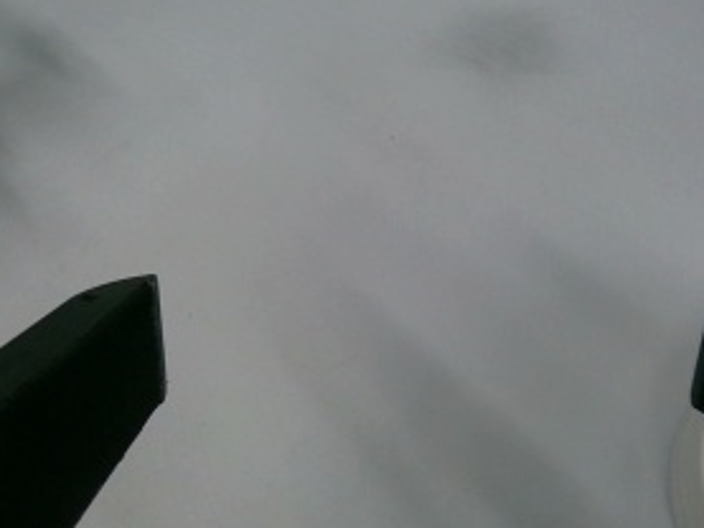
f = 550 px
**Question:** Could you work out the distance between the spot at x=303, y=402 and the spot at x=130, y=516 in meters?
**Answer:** roughly 0.075 m

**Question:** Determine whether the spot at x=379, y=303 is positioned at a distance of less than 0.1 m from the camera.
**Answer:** no

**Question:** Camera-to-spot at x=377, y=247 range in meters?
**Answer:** roughly 0.242 m

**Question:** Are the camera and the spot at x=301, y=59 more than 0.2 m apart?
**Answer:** yes

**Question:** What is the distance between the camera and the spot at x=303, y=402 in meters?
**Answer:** roughly 0.216 m

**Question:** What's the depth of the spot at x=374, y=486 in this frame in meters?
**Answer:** roughly 0.196 m

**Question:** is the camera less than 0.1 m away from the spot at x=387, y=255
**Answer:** no

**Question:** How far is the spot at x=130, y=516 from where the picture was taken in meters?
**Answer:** roughly 0.208 m

